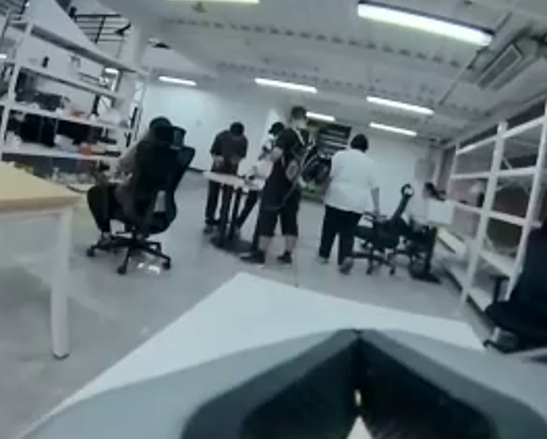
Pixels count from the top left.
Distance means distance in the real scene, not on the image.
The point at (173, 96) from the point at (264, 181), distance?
2.50m.
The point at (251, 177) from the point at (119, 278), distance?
1.53m.
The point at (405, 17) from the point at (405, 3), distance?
0.51m.
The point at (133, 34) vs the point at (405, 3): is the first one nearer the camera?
No.
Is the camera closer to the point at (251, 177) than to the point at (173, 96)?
Yes.
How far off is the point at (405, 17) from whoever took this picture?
1.92m.
